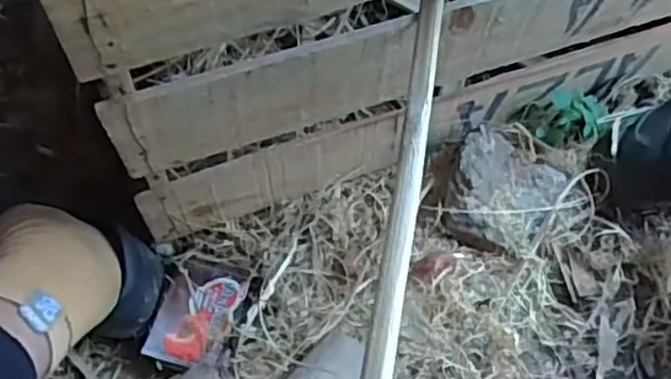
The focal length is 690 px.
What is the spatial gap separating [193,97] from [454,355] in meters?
0.291

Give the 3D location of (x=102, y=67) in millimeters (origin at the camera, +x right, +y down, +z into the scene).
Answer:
(-127, -67, 375)

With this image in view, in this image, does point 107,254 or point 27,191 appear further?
point 27,191

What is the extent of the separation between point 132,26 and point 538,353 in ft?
1.342

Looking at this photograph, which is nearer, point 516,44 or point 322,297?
point 516,44

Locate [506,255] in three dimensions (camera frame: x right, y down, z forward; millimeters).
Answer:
(147, 56, 589)

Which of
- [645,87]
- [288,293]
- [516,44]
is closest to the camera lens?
[516,44]

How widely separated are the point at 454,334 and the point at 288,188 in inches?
7.31

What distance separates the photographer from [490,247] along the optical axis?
59.1 cm

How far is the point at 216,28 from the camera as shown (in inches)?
14.86

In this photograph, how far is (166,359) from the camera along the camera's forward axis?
0.546m

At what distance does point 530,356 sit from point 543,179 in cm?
15.8

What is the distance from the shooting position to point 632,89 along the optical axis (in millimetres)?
678

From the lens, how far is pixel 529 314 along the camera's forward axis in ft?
1.896

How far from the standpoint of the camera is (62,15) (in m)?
0.330

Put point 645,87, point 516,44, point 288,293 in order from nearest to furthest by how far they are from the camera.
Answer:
point 516,44 < point 288,293 < point 645,87

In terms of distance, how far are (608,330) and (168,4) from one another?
1.434 ft

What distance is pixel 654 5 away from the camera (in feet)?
1.781

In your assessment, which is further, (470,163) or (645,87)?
(645,87)

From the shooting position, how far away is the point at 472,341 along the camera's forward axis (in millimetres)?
558

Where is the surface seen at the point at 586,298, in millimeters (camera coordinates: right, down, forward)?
(214, 93, 586)

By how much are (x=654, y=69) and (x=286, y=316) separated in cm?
42.0

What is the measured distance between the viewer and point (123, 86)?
1.327 ft
